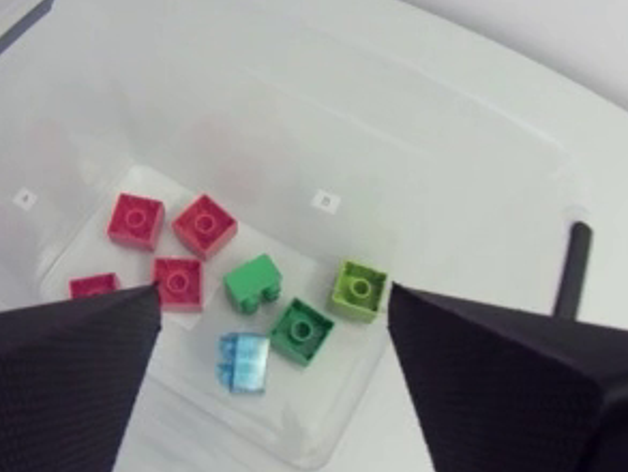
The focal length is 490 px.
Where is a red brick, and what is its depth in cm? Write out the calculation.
Pixel: (133, 217)
Edges: (128, 248), (143, 196)
Size in pixels = sqrt((143 - 128)^2 + (248 - 196)^2) = 54 px
Actual size ≈ 3.8 cm
Distance = focal length * actual size / size in pixels = 490 * 3.8 / 54 = 34.5 cm
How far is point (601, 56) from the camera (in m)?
0.438
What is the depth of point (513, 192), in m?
0.206
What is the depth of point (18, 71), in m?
0.229
